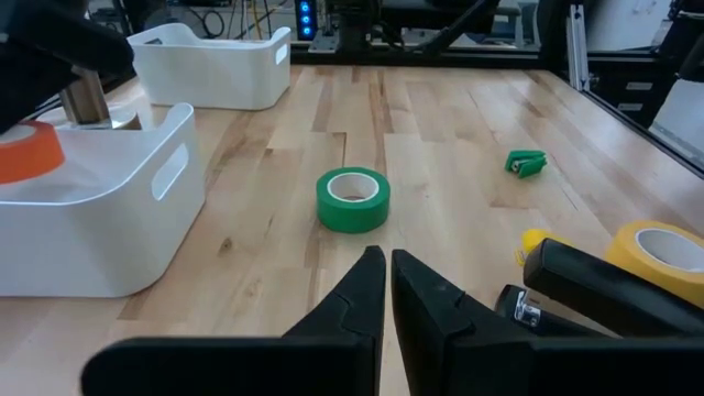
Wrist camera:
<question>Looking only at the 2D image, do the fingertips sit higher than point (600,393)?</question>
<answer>yes</answer>
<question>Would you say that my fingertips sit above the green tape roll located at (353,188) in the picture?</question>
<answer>no</answer>
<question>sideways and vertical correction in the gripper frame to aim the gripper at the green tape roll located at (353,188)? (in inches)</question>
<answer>left 0.5 inches; down 1.6 inches</answer>
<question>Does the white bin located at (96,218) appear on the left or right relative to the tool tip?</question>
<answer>left</answer>
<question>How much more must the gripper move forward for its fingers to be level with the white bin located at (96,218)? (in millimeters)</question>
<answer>75 millimeters</answer>
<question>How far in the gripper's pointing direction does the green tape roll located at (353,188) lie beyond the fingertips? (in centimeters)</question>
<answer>20.2 centimeters</answer>
